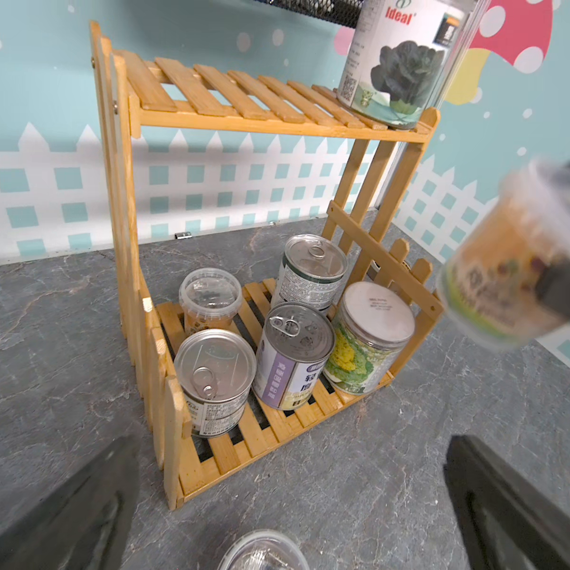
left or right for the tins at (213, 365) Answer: left
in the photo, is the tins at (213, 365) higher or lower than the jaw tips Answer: higher
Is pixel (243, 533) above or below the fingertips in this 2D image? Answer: below
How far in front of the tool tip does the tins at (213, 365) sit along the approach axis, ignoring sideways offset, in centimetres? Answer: 17
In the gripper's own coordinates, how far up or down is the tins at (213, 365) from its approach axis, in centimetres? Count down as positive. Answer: 11
